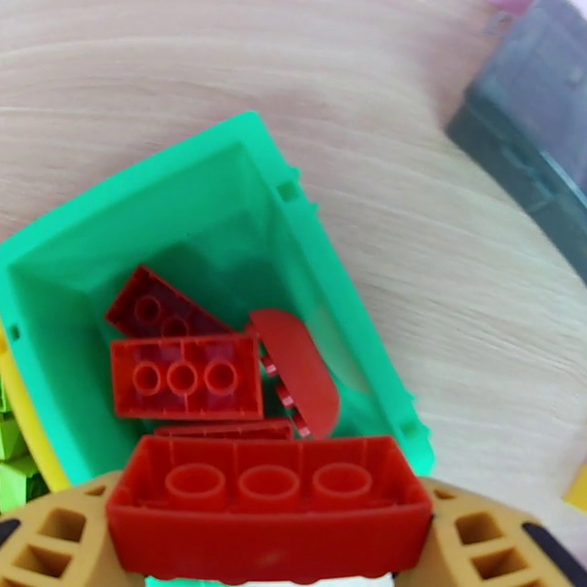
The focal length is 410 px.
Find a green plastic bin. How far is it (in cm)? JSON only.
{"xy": [214, 210], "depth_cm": 18.9}
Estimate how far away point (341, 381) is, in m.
0.171
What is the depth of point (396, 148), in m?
0.217
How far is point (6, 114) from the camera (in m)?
0.221
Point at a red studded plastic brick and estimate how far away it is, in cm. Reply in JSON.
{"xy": [190, 377], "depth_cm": 15.7}
